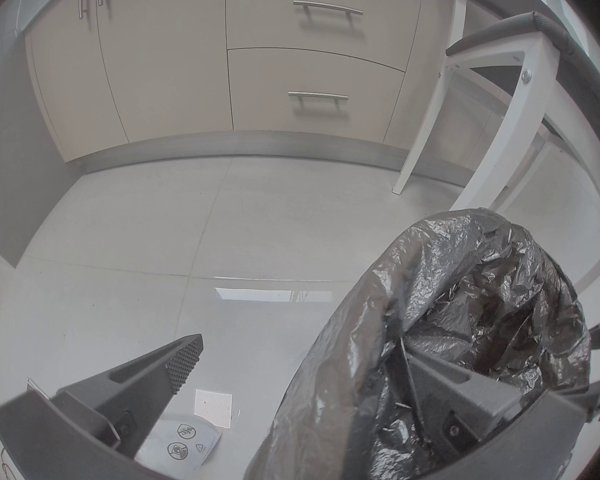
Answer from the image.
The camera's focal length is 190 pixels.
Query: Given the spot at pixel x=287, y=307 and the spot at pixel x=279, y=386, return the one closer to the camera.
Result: The spot at pixel x=279, y=386.
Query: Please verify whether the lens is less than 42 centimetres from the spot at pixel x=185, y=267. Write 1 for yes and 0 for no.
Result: 1
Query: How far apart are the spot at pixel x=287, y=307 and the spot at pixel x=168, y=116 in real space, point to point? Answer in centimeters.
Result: Approximately 60.7 centimetres.
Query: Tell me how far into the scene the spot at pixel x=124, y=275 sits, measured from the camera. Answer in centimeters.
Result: Approximately 28.1 centimetres.
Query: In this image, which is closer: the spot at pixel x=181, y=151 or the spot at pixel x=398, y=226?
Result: The spot at pixel x=398, y=226.
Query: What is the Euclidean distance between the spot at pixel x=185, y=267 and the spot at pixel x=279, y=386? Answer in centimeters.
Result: Approximately 26.8 centimetres.
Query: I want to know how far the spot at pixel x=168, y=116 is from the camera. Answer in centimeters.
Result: Approximately 40.7 centimetres.
